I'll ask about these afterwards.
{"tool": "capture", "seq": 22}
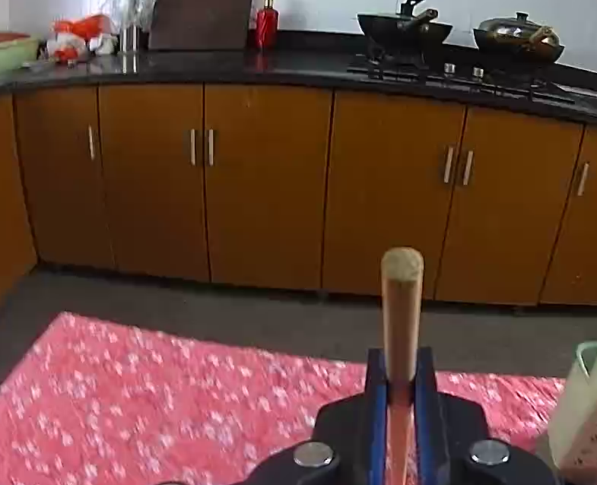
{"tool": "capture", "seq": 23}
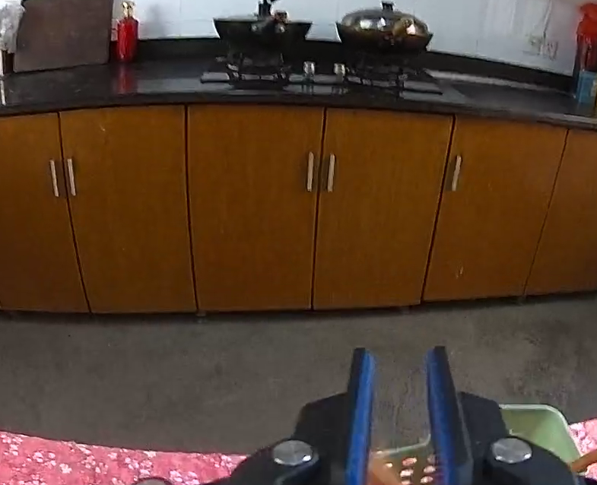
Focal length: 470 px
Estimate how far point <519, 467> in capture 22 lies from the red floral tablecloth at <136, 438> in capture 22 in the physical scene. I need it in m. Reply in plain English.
The vector from the red floral tablecloth at <136, 438> in capture 22 to point <519, 467> in capture 22 has a length of 0.34 m.
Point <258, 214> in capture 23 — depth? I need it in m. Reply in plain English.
The z-distance from the camera to point <258, 214> in capture 23 is 1.35 m.
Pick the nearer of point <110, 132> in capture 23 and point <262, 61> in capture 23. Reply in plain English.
Depth-wise, of point <110, 132> in capture 23 and point <262, 61> in capture 23, the nearer is point <110, 132> in capture 23.
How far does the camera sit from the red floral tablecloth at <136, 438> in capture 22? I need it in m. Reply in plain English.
The depth of the red floral tablecloth at <136, 438> in capture 22 is 0.34 m.
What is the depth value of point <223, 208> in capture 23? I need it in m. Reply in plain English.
The camera's distance to point <223, 208> in capture 23 comes out to 1.33 m.
